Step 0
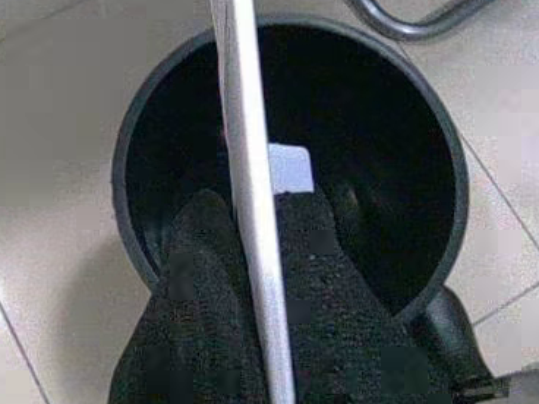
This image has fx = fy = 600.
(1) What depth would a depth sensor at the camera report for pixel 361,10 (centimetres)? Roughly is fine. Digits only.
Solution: 75
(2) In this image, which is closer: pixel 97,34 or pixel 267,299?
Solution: pixel 267,299
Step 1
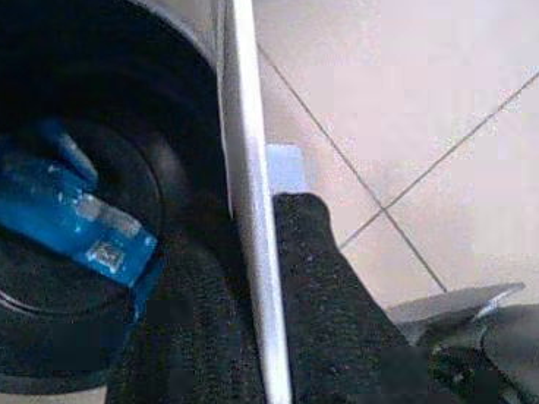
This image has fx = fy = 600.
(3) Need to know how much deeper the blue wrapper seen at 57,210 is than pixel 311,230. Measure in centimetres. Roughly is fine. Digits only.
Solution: 48
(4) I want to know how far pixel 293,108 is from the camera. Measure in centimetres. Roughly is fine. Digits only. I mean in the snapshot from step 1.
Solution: 68
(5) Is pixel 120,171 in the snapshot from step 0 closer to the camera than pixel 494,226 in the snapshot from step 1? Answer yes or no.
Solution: Yes.
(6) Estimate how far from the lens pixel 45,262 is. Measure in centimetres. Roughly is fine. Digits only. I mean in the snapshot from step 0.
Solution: 63
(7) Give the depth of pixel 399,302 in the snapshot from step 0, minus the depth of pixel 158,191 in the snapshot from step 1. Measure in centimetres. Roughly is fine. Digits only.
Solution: -17
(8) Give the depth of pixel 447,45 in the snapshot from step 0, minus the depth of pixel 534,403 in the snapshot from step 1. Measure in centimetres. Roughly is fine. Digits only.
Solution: 45
